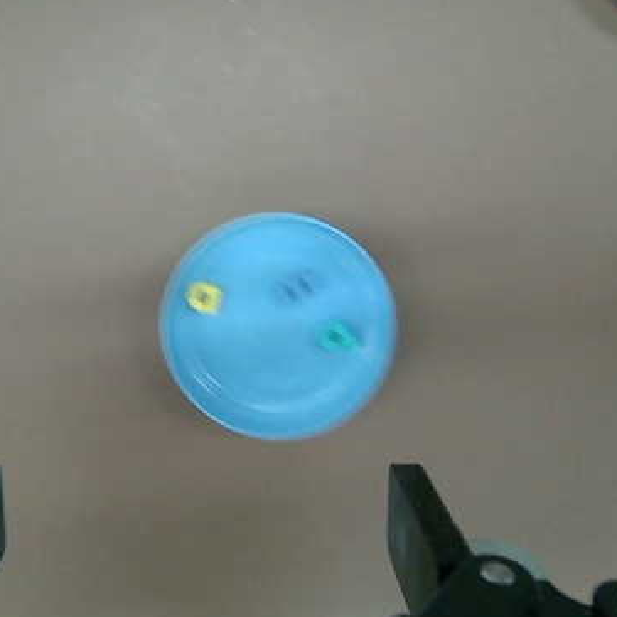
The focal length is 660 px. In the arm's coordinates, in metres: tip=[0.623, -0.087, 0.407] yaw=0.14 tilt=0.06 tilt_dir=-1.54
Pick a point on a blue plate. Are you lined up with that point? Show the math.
Blue plate: at (258, 386)
Where the gripper would land: (230, 236)
Offset right in the image ≈ 0.022 m
Offset up in the image ≈ -0.136 m
Image right, in the arm's axes = (cos(yaw), sin(yaw)) = (cos(0.14), sin(0.14)) = (0.990, 0.140)
Image up, in the arm's axes = (-sin(yaw), cos(yaw)) = (-0.140, 0.990)
Move = offset right · image right + offset up · image up = 0.022 · (0.990, 0.140) + (-0.136) · (-0.140, 0.990) = (0.041, -0.132) m
Target = tip + move = (0.623, -0.087) + (0.041, -0.132) = (0.664, -0.219) m
Length of the move = √(0.041² + (-0.132)²) = 0.138 m
Lined up (within 0.02 m)? 0.138 ≥ 0.02, so no
